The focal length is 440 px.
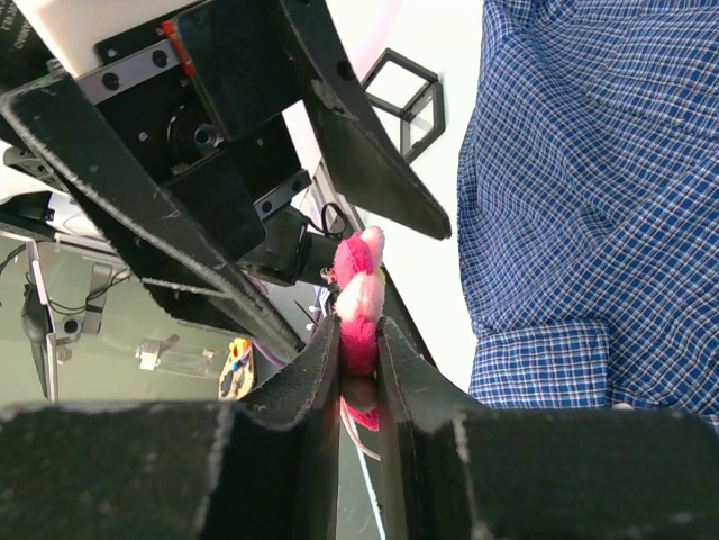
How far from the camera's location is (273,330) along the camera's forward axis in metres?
0.150

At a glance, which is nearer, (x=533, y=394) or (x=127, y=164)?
(x=127, y=164)

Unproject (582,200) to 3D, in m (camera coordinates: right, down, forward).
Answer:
(0.140, -0.046, 0.280)

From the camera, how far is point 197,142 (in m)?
0.191

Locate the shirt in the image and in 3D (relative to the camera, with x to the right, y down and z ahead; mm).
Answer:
(595, 169), at (142, -64, 267)

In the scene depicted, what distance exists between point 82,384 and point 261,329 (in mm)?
1014

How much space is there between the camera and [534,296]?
0.264 metres

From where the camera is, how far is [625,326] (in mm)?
233

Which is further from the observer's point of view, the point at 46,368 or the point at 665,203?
the point at 46,368

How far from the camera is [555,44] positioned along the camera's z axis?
12.82 inches

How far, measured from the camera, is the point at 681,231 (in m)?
0.209

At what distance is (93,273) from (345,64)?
80.4cm

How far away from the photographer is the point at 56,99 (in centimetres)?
13.6

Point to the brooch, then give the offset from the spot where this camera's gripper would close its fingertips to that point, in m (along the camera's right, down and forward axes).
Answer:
(360, 304), offset (0.000, -0.008, -0.025)

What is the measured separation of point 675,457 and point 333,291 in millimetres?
555

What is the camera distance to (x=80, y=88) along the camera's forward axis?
5.54 inches

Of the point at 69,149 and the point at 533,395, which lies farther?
the point at 533,395

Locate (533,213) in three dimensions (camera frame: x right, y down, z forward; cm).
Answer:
(11.8, -4.2, 30.8)

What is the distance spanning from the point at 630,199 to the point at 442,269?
0.565ft
